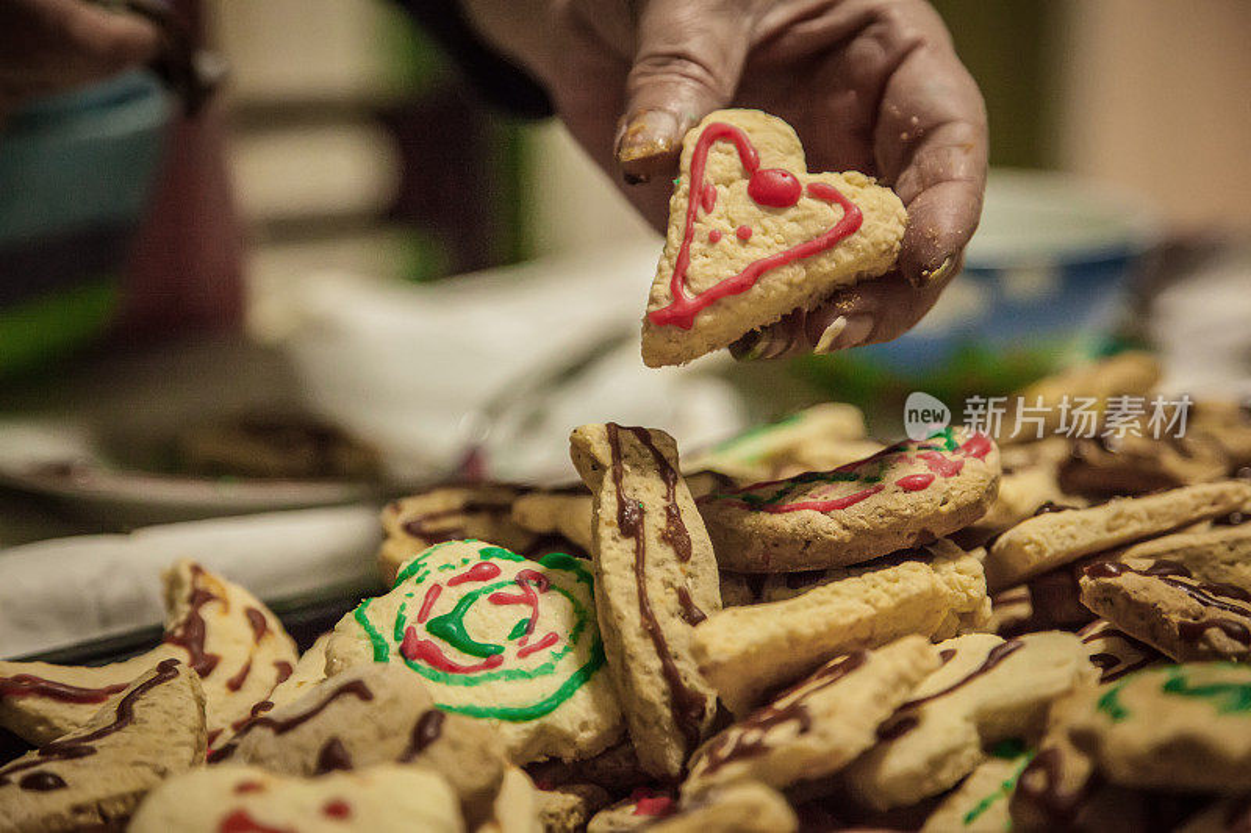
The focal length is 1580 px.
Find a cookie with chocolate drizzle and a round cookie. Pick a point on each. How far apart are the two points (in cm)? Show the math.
Cookie with chocolate drizzle: at (651, 588), depth ≈ 34.0 cm
Round cookie: at (854, 505), depth ≈ 35.6 cm
Offset across the image ≈ 4.9 cm
Depth offset = 35.6 - 34.0 = 1.6 cm
Distance = √(offset across the image² + depth offset²) = √(4.9² + 1.6²) = 5.2 cm
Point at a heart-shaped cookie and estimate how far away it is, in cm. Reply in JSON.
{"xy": [759, 235], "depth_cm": 35.1}
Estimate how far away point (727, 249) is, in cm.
34.7
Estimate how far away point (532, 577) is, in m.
0.370
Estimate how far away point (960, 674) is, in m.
0.338
